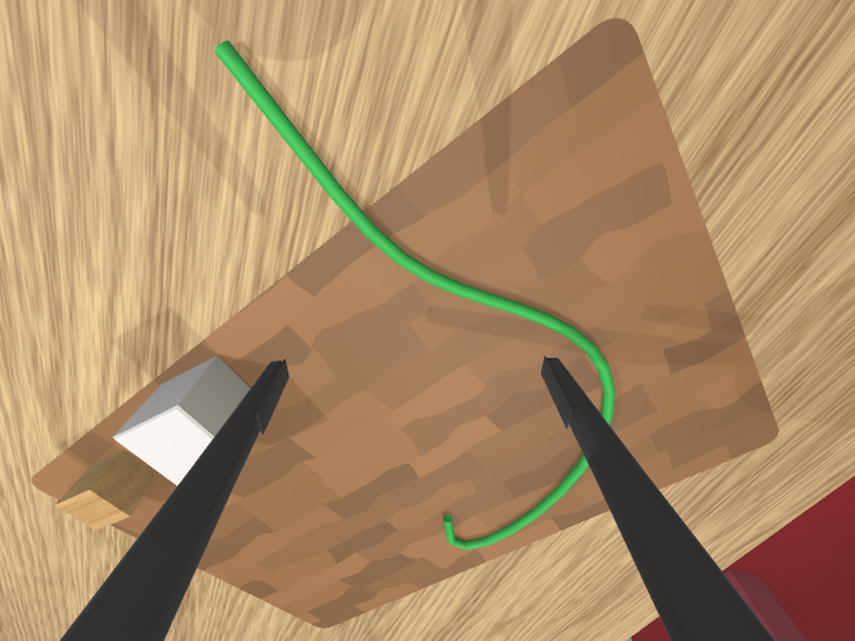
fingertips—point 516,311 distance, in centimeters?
7.3
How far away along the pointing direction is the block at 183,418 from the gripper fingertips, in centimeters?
1.6
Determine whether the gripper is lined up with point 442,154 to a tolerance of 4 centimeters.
No.
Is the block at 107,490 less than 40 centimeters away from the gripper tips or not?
Yes.
